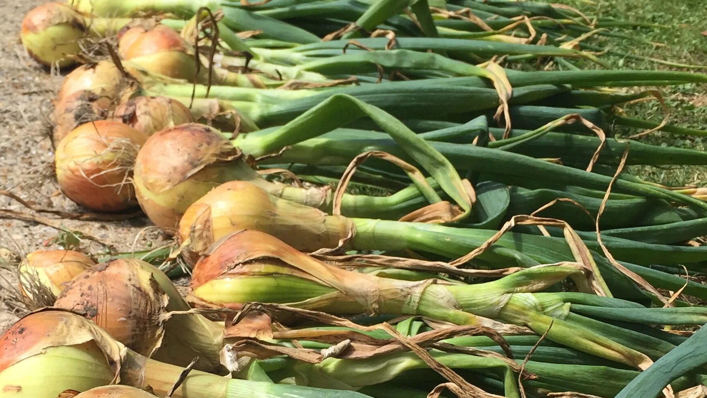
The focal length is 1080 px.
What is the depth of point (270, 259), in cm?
72.1
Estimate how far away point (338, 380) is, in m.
0.703
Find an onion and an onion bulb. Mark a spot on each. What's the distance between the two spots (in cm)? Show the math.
Onion: pixel (255, 217), depth ≈ 79.0 cm
Onion bulb: pixel (194, 172), depth ≈ 82.8 cm
Difference in the image plane ≈ 6.1 cm
Depth difference = 82.8 − 79.0 = 3.8 cm
Distance = √(difference in the image plane² + depth difference²) = √(6.1² + 3.8²) = 7.2 cm
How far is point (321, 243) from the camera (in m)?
0.833
